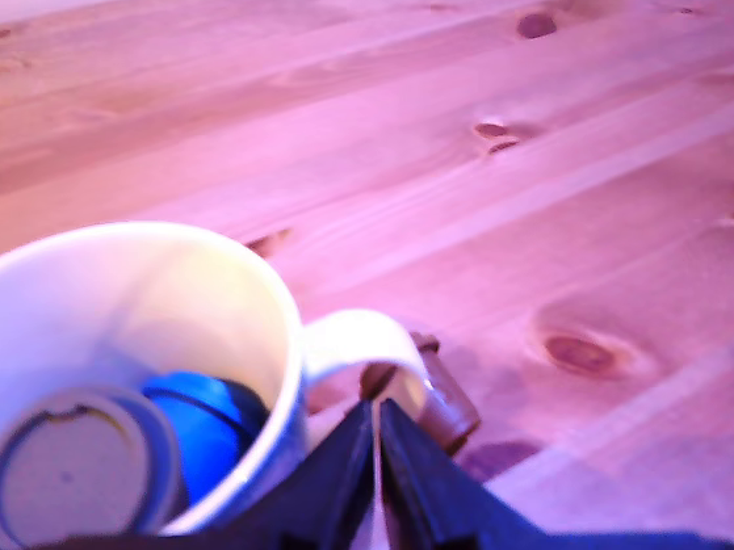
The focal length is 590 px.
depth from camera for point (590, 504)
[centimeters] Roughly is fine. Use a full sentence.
The depth of point (590, 504) is 17 centimeters.
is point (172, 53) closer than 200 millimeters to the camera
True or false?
False.
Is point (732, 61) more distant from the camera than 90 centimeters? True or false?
False.
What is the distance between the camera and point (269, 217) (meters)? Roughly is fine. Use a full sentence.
From the lens, point (269, 217) is about 0.27 meters away.
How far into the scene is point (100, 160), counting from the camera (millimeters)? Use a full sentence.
Point (100, 160) sits 303 millimeters from the camera.
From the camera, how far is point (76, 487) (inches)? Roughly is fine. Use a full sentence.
The depth of point (76, 487) is 4 inches.
